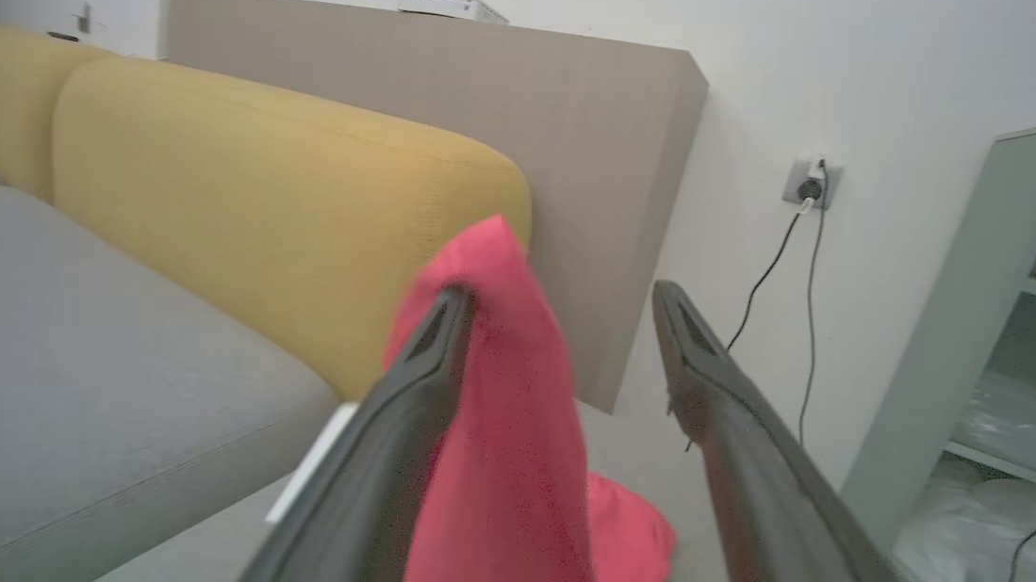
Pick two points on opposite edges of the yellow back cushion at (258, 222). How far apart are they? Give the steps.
Real size ≈ 36.0 cm
Opposite edges: (207, 300), (336, 104)
Size in pixels = √((336 - 207)² + (300 - 104)²) = 235 px
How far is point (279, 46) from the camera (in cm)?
100.1
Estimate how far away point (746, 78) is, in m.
0.915
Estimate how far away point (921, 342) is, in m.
0.801
